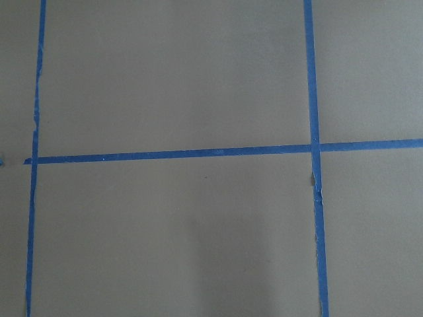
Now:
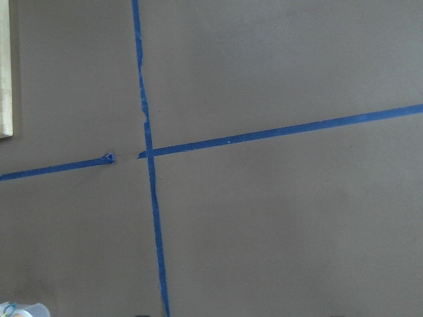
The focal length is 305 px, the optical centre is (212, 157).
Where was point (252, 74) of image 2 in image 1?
[133, 98]
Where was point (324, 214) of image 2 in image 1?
[175, 238]
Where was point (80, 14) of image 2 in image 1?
out of view
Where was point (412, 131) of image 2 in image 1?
[260, 170]
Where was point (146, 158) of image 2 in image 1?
[30, 165]
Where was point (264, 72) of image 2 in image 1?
[143, 97]
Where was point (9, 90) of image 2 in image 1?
out of view
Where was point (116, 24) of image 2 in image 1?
[23, 34]
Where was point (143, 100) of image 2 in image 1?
[36, 109]
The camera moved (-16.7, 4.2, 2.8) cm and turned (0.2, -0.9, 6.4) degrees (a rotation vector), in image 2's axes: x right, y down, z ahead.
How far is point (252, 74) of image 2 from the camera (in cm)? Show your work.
Match in image 1: (133, 98)
Lens distortion: small
With the camera's turn undone = (133, 98) rotated by (-0.2, 0.9, -6.4) degrees = (132, 108)
Parallax in x = 132 − 252 = -120 px
Pixels from centre = 132 − 212 = -80 px
Depth = (focal length × move right − pixels from centre × move ahead) ÷ parallax = (305 × (-16.7) − (-80) × 2.8) ÷ (-120) = (-5093.5 − (-224)) ÷ (-120) = -4869.5 ÷ (-120) = 40.6 cm
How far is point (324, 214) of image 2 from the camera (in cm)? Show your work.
Match in image 1: (175, 238)
Lens distortion: small
With the camera's turn undone = (175, 238) rotated by (-0.2, 0.9, -6.4) degrees = (189, 242)
Parallax in x = 189 − 324 = -135 px
Pixels from centre = 189 − 212 = -23 px
Depth = (focal length × move right − pixels from centre × move ahead) ÷ parallax = (305 × (-16.7) − (-23) × 2.8) ÷ (-135) = (-5093.5 − (-64.4)) ÷ (-135) = -5029.1 ÷ (-135) = 37.3 cm
